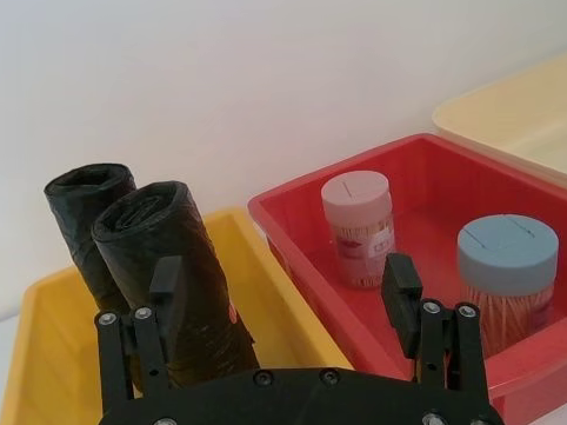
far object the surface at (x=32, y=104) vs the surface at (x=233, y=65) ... surface at (x=233, y=65)
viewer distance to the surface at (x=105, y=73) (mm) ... 381
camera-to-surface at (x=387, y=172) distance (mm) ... 448
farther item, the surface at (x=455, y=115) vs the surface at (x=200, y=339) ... surface at (x=455, y=115)
